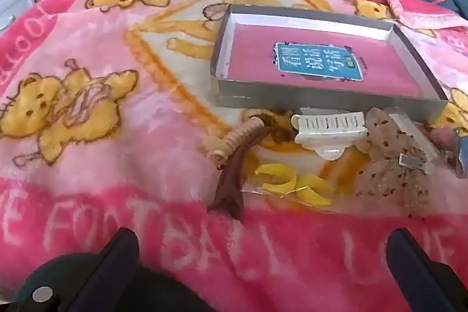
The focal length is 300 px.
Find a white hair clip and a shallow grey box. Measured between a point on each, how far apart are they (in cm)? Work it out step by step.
White hair clip: at (327, 126), depth ≈ 28.5 cm
Shallow grey box: at (418, 104), depth ≈ 34.1 cm
Offset across the image ≈ 13.8 cm
Depth offset = 34.1 - 28.5 = 5.6 cm
Straight-line distance = √(offset across the image² + depth offset²) = √(13.8² + 5.6²) = 14.9 cm
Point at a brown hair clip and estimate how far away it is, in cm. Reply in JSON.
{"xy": [234, 178], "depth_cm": 25.0}
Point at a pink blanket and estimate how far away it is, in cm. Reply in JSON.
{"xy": [74, 112], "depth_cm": 31.4}
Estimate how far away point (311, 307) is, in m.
0.207
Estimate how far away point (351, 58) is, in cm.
43.8
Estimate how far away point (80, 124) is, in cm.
29.7
